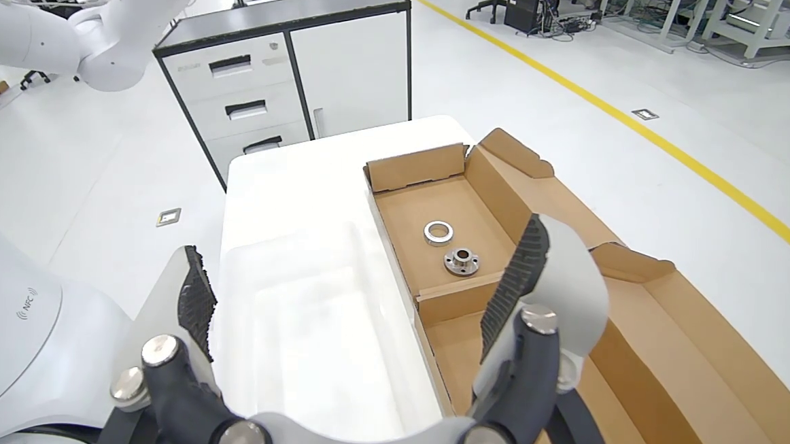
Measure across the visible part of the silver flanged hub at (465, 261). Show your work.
Actual size ~ 5.6 cm
Opposite edges: (444, 261), (478, 261)
Size in pixels = 478 - 444 = 34 px
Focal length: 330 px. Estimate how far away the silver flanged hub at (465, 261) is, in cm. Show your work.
Depth = focal length * actual size / size in pixels = 330 * 5.6 / 34 = 54.4 cm
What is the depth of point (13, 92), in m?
3.634
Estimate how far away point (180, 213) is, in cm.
177.5
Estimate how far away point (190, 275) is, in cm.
10.3
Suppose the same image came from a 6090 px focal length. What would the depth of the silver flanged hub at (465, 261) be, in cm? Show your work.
Depth = focal length * actual size / size in pixels = 6090 * 5.6 / 34 = 1003.1 cm
